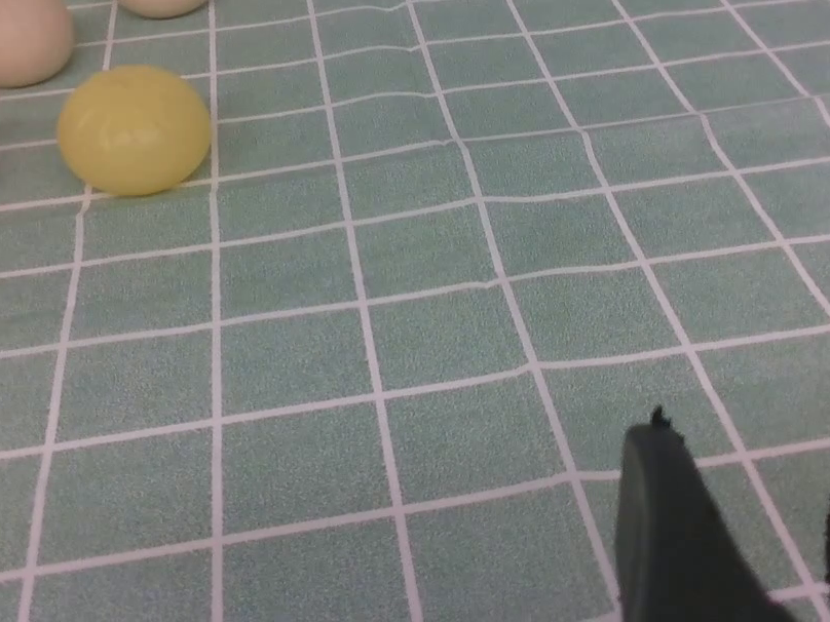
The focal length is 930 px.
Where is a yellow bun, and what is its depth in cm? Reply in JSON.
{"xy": [134, 129], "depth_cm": 33.4}
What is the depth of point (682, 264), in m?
0.303
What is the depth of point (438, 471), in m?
0.251
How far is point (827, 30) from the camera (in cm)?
40.5
